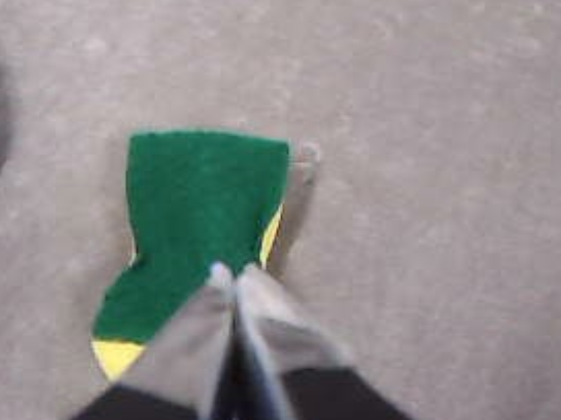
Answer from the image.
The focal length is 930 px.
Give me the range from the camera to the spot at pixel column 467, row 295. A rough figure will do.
The z-distance from the camera to the spot at pixel column 467, row 295 is 381mm.
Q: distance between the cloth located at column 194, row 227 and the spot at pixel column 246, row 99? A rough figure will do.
The distance from the cloth located at column 194, row 227 to the spot at pixel column 246, row 99 is 106mm.
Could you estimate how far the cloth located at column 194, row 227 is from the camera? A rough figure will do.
The cloth located at column 194, row 227 lies at roughly 355mm from the camera.
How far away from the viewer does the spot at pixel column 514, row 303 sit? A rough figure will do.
The distance from the camera to the spot at pixel column 514, row 303 is 380mm.
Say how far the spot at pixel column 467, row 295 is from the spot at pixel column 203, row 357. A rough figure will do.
distance from the spot at pixel column 467, row 295 to the spot at pixel column 203, row 357 is roughly 290mm
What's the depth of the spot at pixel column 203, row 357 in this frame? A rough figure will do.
From where the picture was taken, the spot at pixel column 203, row 357 is about 104mm away.
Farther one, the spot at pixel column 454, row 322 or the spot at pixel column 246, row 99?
Between the spot at pixel column 454, row 322 and the spot at pixel column 246, row 99, the greater distance from the camera belongs to the spot at pixel column 246, row 99.
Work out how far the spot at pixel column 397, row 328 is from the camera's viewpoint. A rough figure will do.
Measured from the camera, the spot at pixel column 397, row 328 is 372mm away.
